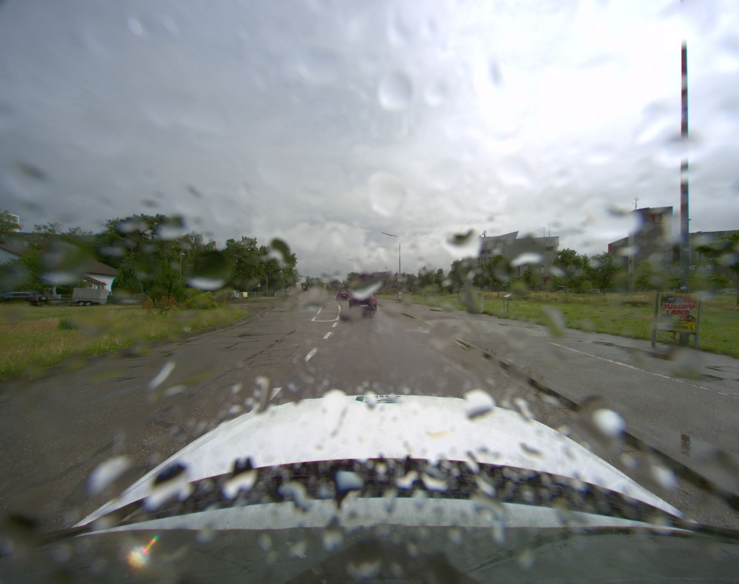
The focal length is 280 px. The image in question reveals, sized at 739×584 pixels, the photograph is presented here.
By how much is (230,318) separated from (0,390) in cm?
966

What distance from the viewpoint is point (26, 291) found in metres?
36.0

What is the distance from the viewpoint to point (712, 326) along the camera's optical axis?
924 centimetres

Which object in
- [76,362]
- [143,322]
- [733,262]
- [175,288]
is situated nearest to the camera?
[76,362]

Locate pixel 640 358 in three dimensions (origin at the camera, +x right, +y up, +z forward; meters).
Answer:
(5.05, -1.27, 5.26)

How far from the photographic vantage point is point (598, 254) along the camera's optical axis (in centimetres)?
3916

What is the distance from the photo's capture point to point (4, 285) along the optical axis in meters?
35.3

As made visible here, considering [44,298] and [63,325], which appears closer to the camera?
[63,325]

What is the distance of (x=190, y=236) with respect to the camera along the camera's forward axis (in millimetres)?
73653

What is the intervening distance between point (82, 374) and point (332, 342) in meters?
5.42

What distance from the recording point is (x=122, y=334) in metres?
8.88

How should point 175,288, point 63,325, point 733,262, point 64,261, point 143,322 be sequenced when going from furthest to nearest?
point 64,261 → point 175,288 → point 733,262 → point 143,322 → point 63,325

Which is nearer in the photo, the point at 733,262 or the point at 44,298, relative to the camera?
the point at 733,262

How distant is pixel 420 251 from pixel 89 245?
79203mm

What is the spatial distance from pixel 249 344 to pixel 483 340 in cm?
680

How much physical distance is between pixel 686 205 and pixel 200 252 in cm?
8867

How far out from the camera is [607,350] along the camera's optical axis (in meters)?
5.98

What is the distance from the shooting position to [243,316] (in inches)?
659

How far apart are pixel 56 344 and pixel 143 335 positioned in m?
2.14

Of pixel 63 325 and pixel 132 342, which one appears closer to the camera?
pixel 132 342

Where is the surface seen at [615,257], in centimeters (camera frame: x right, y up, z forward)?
(3336, 447, 3828)

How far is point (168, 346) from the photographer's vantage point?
836 centimetres

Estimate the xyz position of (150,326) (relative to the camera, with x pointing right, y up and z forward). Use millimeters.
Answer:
(-8410, -1343, 10355)
